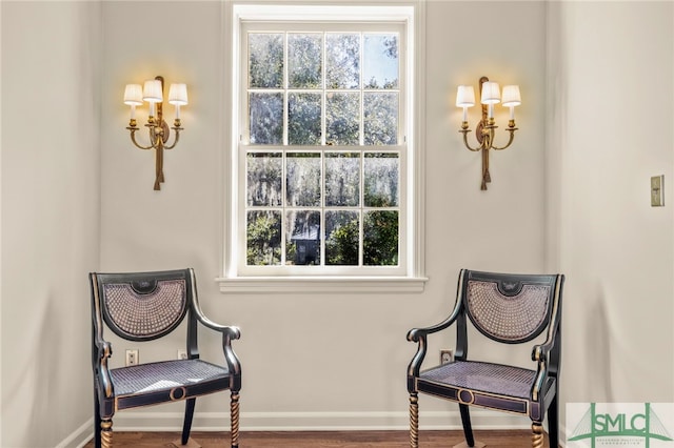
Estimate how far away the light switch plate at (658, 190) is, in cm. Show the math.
Opposite edges: (657, 175), (657, 207)
Real size ≈ 12.1 cm
Size in pixels = 207 - 175 = 32 px
Focal length ≈ 490 px
Depth = focal length · real size / size in pixels = 490 · 12.1 / 32 = 185.3 cm
